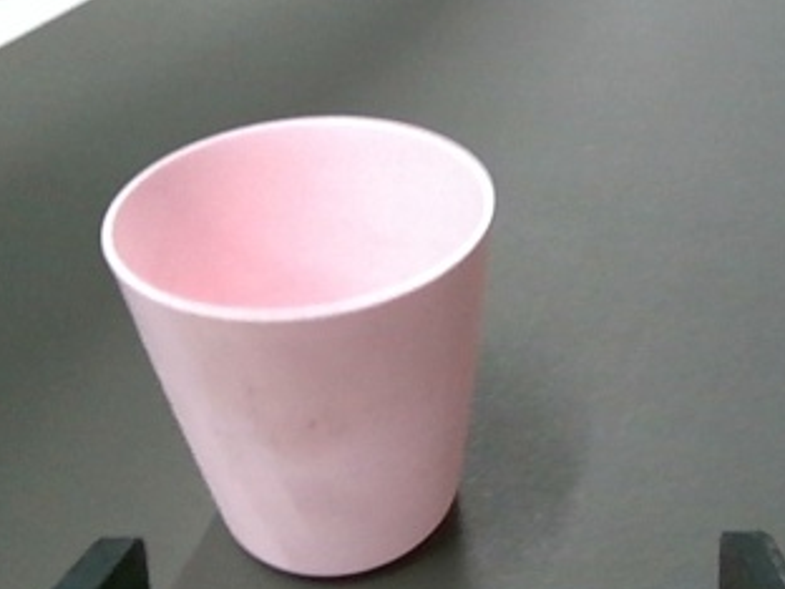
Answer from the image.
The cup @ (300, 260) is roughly 6.7 centimeters across.
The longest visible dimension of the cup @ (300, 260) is 10.0 centimeters.
